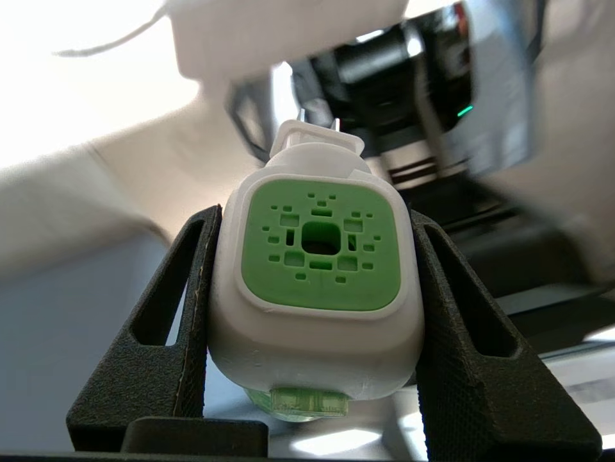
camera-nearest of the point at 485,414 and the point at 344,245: point at 485,414
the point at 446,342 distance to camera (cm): 9
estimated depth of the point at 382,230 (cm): 11
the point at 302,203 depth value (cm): 11
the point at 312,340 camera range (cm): 9
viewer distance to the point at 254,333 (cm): 9
